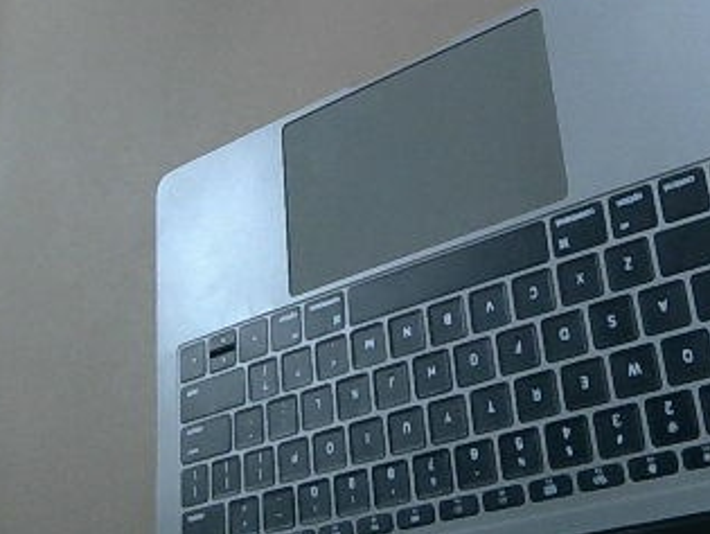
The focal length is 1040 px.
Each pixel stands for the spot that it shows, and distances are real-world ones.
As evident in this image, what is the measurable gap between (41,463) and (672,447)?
1.116ft

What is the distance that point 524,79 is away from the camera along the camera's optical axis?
0.404 m

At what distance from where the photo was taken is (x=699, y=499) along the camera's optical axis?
1.050ft

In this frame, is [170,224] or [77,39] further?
[77,39]

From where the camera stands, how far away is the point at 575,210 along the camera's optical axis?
0.374 meters

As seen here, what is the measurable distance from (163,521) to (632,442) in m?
0.225

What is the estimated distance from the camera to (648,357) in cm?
34.2

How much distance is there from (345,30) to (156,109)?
0.415ft

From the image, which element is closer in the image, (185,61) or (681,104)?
(681,104)

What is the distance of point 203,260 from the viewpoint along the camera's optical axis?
0.495 meters

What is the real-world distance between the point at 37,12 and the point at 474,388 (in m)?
0.414

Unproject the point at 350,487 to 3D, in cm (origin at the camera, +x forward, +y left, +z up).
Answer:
(40.6, 0.2, -8.6)

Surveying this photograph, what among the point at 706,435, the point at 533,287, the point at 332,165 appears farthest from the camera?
the point at 332,165

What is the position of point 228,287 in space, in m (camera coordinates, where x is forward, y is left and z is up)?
(0.479, 0.057, -0.009)

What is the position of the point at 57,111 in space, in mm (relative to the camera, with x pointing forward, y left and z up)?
(616, 170, 89)

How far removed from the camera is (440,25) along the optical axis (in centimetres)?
45.1

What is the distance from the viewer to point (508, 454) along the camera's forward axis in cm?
36.7

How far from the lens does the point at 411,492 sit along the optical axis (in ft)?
1.276

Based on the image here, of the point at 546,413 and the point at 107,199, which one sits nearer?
the point at 546,413

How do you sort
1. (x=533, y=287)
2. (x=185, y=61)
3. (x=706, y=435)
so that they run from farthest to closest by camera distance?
(x=185, y=61) → (x=533, y=287) → (x=706, y=435)

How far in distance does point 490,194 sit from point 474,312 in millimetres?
47

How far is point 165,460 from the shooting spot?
0.478 m
